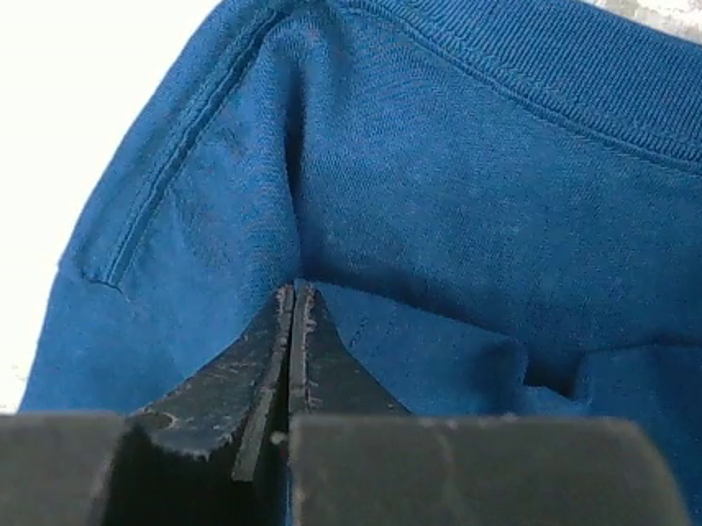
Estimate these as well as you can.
Of point x=296, y=253 and the collar seen at x=568, y=46, which sits deeper in the scene? Reply in plain English.
Answer:
I'd go with point x=296, y=253.
Point x=197, y=290 further away than point x=281, y=51?
Answer:
Yes.
Estimate the distance between the camera and point x=273, y=53. Reply in plain English.
Answer:
Its depth is about 5.6 inches.
Point x=41, y=43 is how far from the camera? Reply in plain English.
Answer:
It's 6.8 inches away.
Depth to point x=542, y=69, please. Reply in plain English.
Answer:
Roughly 5.4 inches.
